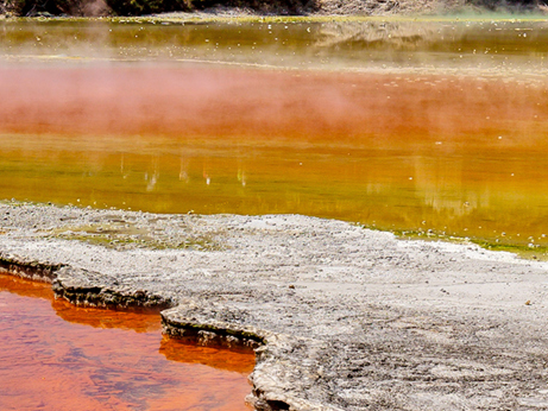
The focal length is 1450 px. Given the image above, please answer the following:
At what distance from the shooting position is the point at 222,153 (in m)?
13.8

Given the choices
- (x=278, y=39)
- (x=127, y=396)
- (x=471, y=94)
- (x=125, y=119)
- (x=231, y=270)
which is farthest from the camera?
(x=278, y=39)

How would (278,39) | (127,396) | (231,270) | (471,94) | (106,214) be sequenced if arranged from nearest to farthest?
(127,396) < (231,270) < (106,214) < (471,94) < (278,39)

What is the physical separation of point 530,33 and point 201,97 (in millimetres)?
20167

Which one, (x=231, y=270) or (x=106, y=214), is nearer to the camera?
(x=231, y=270)

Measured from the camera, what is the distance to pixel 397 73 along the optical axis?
23286mm

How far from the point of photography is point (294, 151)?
14.0 m

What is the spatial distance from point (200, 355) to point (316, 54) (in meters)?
21.4

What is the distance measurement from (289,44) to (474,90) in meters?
11.4

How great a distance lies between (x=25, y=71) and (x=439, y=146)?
32.5ft

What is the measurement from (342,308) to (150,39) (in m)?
26.3

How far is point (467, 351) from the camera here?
6.61m

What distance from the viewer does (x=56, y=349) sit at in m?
7.04

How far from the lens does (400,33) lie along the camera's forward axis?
3713 cm

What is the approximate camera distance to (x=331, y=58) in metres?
26.6

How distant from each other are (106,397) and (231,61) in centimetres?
1985

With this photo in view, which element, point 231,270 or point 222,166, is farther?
point 222,166

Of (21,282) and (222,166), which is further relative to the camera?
(222,166)

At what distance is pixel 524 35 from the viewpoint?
36841mm

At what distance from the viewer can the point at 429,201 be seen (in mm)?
11288

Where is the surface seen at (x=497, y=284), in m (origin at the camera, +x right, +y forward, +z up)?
(1.14, 7.96, -0.41)

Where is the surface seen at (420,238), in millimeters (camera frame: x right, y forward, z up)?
(887, 9405, -202)

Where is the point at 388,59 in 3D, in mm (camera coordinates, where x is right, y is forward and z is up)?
(1957, 26437, 2584)
